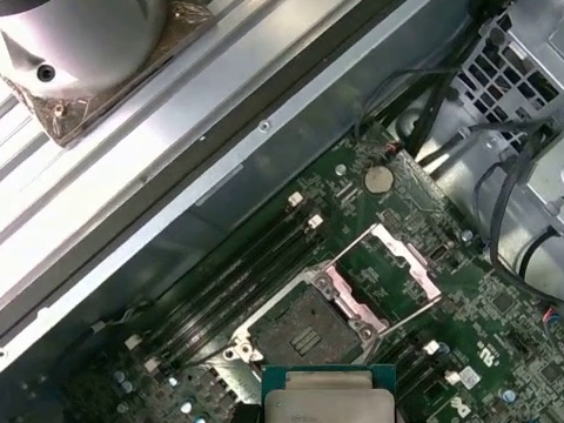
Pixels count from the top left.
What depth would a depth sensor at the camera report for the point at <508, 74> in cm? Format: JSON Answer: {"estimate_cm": 28.7}
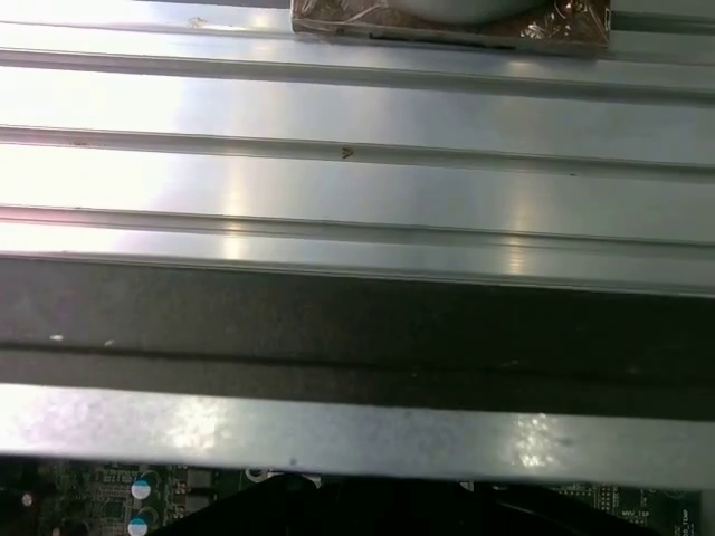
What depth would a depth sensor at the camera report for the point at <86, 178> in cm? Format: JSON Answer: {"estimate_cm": 21.8}
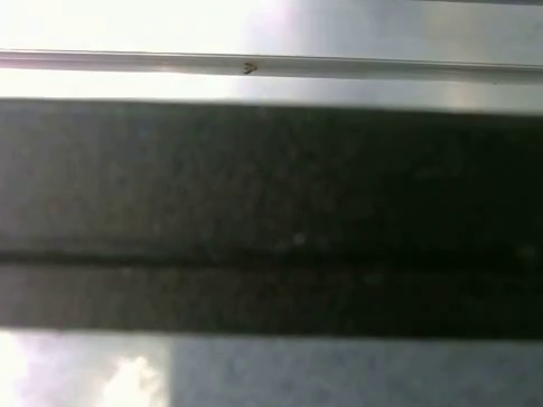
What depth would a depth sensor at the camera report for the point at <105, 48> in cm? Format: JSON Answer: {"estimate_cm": 20.6}
